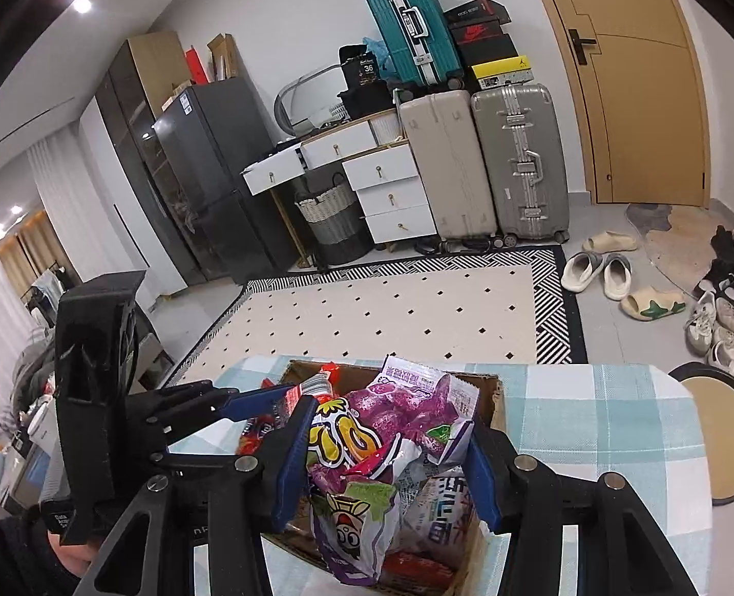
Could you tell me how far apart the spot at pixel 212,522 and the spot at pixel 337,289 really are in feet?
Approximately 5.8 feet.
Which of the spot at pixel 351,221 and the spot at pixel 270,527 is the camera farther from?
The spot at pixel 351,221 is farther.
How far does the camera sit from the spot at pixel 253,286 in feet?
I'd estimate 7.8 feet.
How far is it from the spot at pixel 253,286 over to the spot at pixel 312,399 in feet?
About 8.0 feet, straight-line.
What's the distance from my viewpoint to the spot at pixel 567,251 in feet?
It's roughly 4.3 feet from the lens.
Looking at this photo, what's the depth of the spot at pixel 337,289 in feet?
Roughly 6.0 feet.
